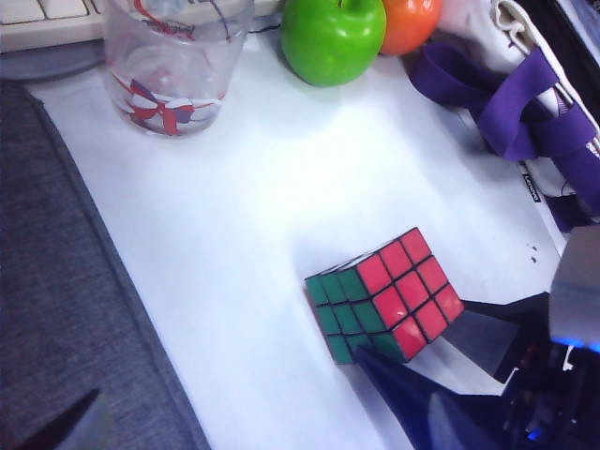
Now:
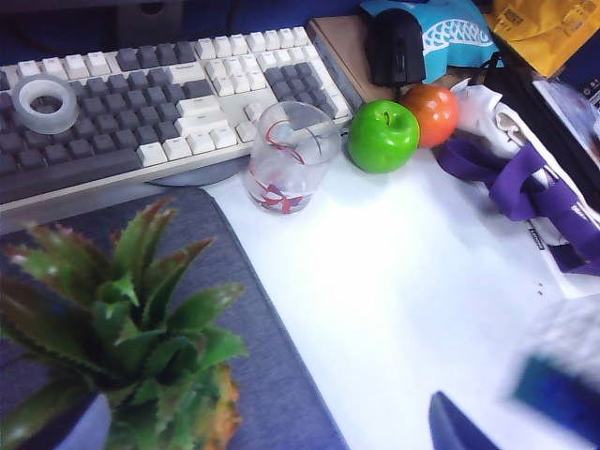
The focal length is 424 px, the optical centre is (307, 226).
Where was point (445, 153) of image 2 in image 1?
[421, 64]
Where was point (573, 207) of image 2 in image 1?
[587, 145]
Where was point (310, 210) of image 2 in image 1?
[216, 132]
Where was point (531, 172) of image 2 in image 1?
[536, 93]
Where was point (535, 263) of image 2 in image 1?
[529, 221]
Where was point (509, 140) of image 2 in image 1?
[511, 44]
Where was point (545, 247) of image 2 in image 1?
[541, 199]
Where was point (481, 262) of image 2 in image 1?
[459, 216]
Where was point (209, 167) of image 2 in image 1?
[41, 51]
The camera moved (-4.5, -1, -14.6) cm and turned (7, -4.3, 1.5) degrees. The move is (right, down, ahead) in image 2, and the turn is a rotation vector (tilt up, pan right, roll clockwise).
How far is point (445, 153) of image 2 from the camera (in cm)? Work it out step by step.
In image 1: (421, 64)
Lens distortion: small
Corrected for the turn = (421, 64) rotated by (-7, 4.3, -1.5) degrees = (447, 115)
Shift in y = 115 − 153 = -38 px
Pixels from centre = 115 − 226 = -111 px
Depth = (focal length × move down − pixels from centre × move ahead) / shift = (424 × (-1) − (-111) × (-14.6)) / (-38) = (-424 − 1620.6) / (-38) = -2044.6 / (-38) = 53.8 cm
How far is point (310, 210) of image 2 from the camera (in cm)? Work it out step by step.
In image 1: (216, 132)
Lens distortion: small
Corrected for the turn = (216, 132) rotated by (-7, 4.3, -1.5) degrees = (249, 188)
Shift in x = 249 − 310 = -61 px
Pixels from centre = 249 − 307 = -58 px
Depth = (focal length × move right − pixels from centre × move ahead) / shift = (424 × (-4.5) − (-58) × (-14.6)) / (-61) = (-1908 − 846.8) / (-61) = -2754.8 / (-61) = 45.2 cm
